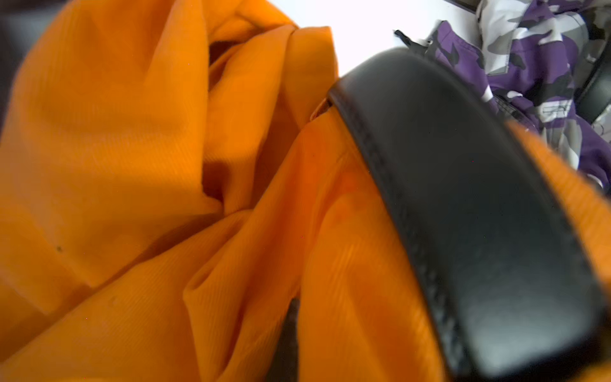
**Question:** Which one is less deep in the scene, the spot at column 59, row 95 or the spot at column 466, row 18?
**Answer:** The spot at column 59, row 95

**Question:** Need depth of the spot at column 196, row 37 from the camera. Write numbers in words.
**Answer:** Four inches

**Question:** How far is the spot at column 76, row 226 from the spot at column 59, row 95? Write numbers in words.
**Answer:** Two inches

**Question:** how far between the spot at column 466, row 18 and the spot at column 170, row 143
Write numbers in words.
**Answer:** Twenty-two inches

